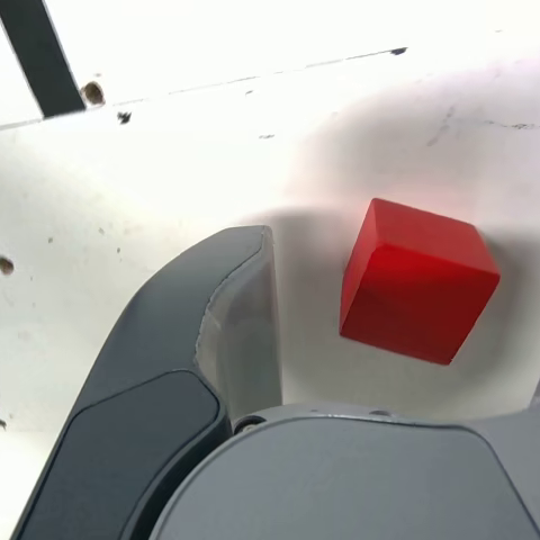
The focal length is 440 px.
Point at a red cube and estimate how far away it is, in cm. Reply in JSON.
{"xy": [423, 281], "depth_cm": 13.6}
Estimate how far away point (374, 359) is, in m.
0.206
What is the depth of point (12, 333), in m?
0.241
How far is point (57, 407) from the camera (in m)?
0.268
